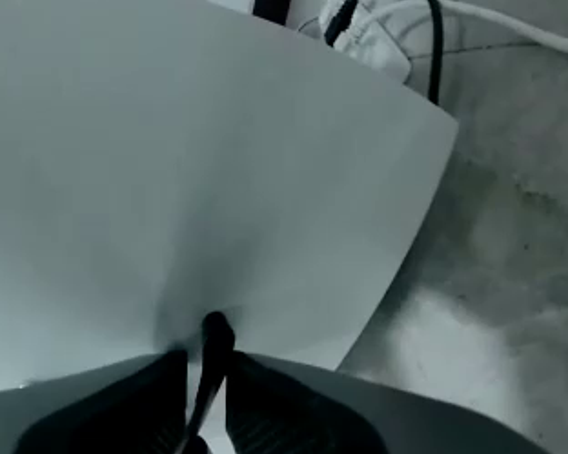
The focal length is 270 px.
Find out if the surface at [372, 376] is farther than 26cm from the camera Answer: no
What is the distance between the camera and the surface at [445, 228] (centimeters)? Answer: 18.0
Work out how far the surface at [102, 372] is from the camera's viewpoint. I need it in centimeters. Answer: 7.4
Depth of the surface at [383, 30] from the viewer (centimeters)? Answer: 24.4
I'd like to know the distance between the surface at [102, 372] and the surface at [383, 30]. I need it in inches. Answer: 13.3
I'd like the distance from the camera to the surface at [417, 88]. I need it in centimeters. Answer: 21.2
